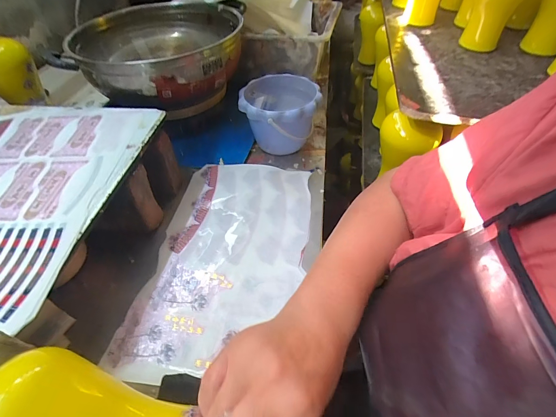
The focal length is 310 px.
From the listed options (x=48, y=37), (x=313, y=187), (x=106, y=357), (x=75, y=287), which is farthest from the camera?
(x=48, y=37)

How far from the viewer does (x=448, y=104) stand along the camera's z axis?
478 millimetres

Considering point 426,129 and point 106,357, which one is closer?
point 106,357

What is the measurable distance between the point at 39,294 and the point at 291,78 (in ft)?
1.841

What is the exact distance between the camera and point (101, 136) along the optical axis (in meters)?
0.474

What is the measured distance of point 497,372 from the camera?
0.174 meters

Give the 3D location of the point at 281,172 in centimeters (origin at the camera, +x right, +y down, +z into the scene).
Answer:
(0.6, -7.0, 60.7)

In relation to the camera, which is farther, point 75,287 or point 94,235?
point 94,235

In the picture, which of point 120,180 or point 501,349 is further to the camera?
point 120,180

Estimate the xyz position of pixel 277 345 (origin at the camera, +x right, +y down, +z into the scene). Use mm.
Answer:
(0, 97, 219)

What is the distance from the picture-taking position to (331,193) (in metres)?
1.261

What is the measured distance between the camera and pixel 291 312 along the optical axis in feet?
0.855

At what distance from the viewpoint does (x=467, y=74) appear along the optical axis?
0.552 metres

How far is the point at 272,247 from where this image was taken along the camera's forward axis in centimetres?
48.7

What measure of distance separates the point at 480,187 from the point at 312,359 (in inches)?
7.14

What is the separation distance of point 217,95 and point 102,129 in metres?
0.257

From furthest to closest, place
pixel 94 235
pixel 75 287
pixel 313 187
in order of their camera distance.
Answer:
pixel 313 187 → pixel 94 235 → pixel 75 287

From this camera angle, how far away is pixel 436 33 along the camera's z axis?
2.341 feet

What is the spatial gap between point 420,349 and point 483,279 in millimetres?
67

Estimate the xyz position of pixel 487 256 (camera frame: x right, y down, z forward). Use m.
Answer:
(0.130, 0.030, 0.192)

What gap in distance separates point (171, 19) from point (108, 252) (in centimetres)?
60.8

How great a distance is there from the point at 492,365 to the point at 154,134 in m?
0.492

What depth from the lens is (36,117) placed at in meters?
0.522
